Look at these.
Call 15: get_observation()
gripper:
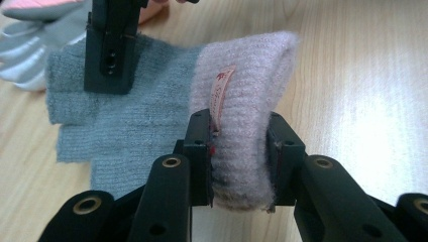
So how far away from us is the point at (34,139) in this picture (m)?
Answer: 0.222 metres.
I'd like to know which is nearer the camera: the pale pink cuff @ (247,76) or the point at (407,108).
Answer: The pale pink cuff @ (247,76).
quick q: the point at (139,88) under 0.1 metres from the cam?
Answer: Nope.
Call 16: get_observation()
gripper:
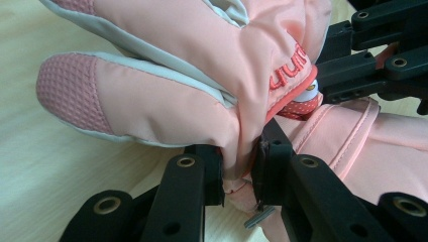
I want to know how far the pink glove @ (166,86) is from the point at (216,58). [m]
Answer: 0.020 metres.
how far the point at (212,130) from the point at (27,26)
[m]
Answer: 0.178 metres.
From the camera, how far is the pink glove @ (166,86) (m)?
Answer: 0.076 metres.
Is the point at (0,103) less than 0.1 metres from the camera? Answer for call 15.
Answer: Nope.
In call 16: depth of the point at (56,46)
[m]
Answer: 0.166 metres.
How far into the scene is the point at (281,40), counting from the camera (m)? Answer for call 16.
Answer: 0.081 metres.
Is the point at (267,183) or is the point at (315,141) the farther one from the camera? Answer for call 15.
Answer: The point at (315,141).
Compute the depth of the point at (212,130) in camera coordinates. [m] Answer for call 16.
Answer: 0.081 metres.
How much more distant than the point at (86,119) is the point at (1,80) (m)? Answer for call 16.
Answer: 0.072 metres.
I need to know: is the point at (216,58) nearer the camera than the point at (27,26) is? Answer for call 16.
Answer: Yep.
